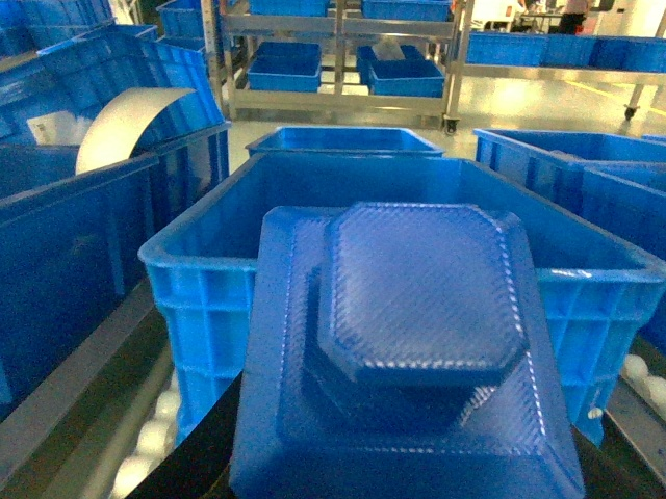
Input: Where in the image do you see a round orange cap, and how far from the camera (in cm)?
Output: I don't see a round orange cap.
Input: Find a blue crate and give the pixel.
Output: (197, 282)
